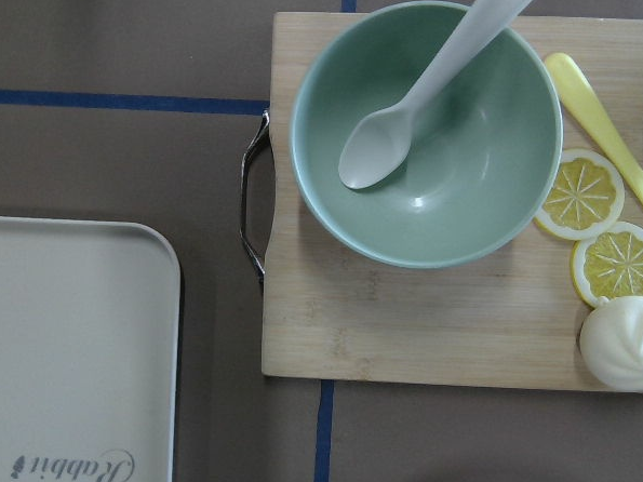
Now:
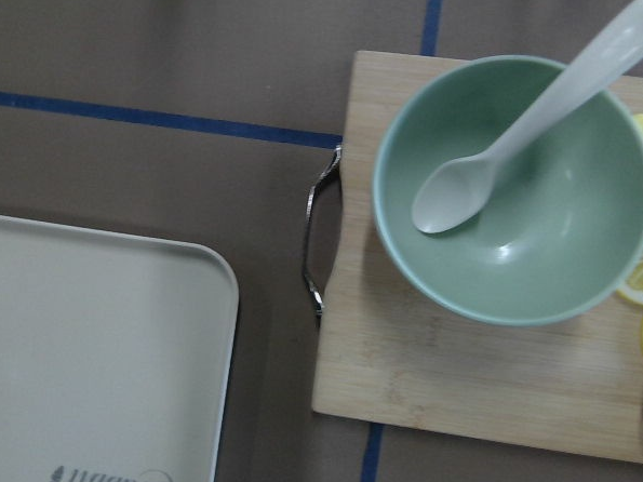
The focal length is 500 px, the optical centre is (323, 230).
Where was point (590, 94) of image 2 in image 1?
[494, 33]
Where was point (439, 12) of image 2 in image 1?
out of view
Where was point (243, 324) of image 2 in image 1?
[188, 297]
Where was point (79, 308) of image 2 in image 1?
[22, 297]
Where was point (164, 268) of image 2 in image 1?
[104, 249]
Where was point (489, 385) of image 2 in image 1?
[430, 331]
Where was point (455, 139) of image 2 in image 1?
[374, 94]
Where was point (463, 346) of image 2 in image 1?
[402, 296]
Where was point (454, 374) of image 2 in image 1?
[396, 324]
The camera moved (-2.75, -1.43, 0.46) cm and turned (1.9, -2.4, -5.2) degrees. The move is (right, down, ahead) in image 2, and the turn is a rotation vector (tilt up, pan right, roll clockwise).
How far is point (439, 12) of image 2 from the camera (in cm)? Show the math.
Match in image 1: out of view, so can't triangulate
Depth by eye ≈ 33.8 cm
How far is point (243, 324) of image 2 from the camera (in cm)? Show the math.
Match in image 1: (188, 297)
Lens distortion: small
Without the rotation = (188, 297) rotated by (-1.9, 2.4, 5.2) degrees = (203, 302)
Parallax in x = 203 - 243 = -40 px
Pixels from centre = 203 - 323 = -120 px
Depth = (focal length * move right - pixels from centre * move ahead) / parallax = (500 * (-2.75) - (-120) * 0.46) / (-40) = (-1375 - (-55.2)) / (-40) = -1319.8 / (-40) = 33.0 cm
